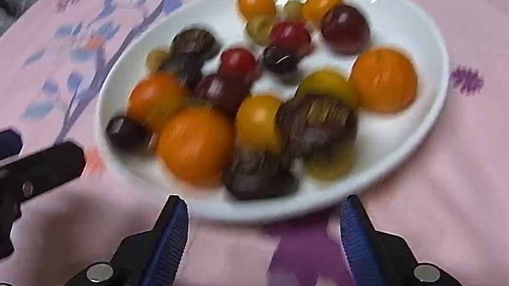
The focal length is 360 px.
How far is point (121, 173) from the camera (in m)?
0.197
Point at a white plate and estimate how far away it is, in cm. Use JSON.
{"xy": [398, 21], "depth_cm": 26.8}
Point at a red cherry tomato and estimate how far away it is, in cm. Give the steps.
Location: (290, 34)
Edges: (273, 26), (312, 43)
Size in the image = √((312 − 273)² + (43 − 26)²) = 43 px
Real size ≈ 3.3 cm
Distance = focal length × real size ÷ size in the image = 360 × 3.3 ÷ 43 = 27.6 cm
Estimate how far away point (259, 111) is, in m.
0.201
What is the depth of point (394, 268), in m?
0.080
